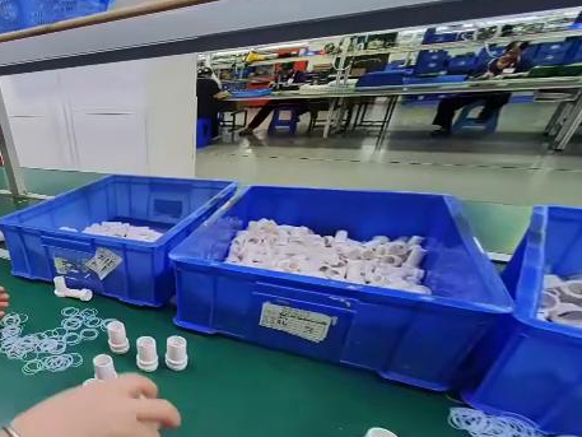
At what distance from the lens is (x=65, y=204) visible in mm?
834

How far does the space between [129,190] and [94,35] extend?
578mm

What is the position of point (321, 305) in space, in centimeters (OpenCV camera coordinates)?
(3.5, 14.2, 56.0)

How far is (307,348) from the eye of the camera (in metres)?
0.612

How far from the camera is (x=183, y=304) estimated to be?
1.964ft

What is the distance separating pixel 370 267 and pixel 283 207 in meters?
0.246

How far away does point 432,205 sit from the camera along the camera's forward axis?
3.092ft

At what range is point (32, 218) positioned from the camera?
716mm

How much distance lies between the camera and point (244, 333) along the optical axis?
0.613 m

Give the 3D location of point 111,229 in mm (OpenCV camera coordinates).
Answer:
(-411, 29, 945)

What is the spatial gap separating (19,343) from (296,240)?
0.596 meters

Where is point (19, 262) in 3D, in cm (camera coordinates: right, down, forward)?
(-49.6, 11.0, 66.2)

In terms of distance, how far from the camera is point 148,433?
0.281 m

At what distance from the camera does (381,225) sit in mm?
1009

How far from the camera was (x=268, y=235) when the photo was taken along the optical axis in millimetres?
903
